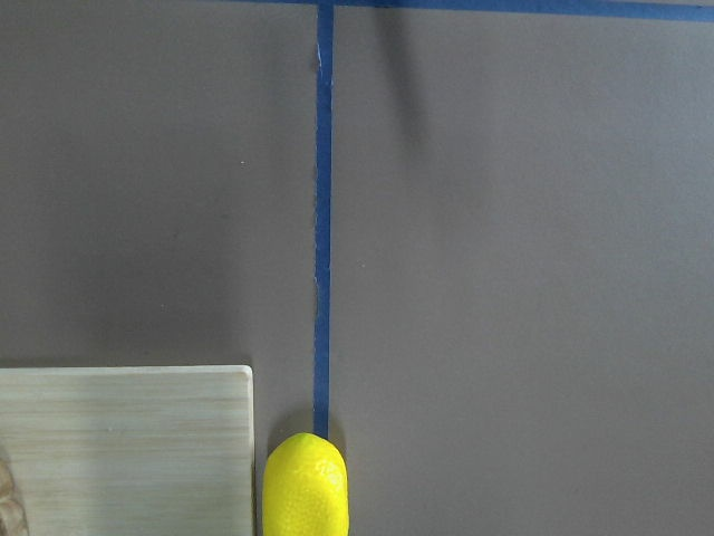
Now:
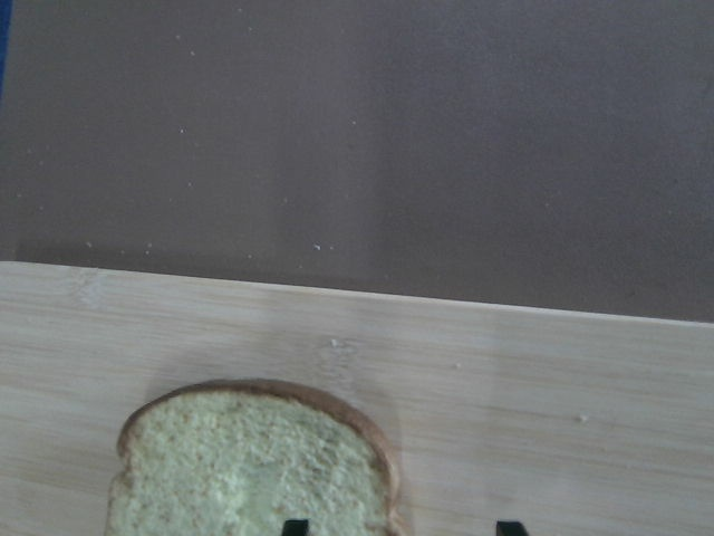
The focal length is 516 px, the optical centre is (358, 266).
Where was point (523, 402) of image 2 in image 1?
[77, 425]
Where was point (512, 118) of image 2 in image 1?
[67, 253]
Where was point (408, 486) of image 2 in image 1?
[17, 482]
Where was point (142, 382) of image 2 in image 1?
out of view
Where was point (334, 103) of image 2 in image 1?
out of view
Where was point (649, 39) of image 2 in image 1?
[142, 204]
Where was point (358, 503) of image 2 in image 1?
out of view
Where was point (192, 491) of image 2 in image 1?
out of view
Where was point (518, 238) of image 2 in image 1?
[78, 326]
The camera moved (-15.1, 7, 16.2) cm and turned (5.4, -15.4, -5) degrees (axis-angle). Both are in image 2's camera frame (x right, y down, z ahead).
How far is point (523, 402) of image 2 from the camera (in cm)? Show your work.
Match in image 1: (77, 425)
Lens distortion: small
Without the rotation = (77, 425) rotated by (-5.4, 15.4, 5) degrees = (218, 443)
Disparity in x = 218 − 523 = -305 px
Pixels from centre = 218 − 358 = -140 px
Depth = (focal length × move right − pixels from centre × move ahead) / disparity = (516 × (-15.1) − (-140) × 16.2) / (-305) = (-7791.6 − (-2268)) / (-305) = -5523.6 / (-305) = 18.1 cm
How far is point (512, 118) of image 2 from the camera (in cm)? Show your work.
Match in image 1: (67, 253)
Lens distortion: small
Without the rotation = (67, 253) rotated by (-5.4, 15.4, 5) degrees = (229, 284)
Disparity in x = 229 − 512 = -283 px
Pixels from centre = 229 − 358 = -129 px
Depth = (focal length × move right − pixels from centre × move ahead) / disparity = (516 × (-15.1) − (-129) × 16.2) / (-283) = (-7791.6 − (-2089.8)) / (-283) = -5701.8 / (-283) = 20.1 cm
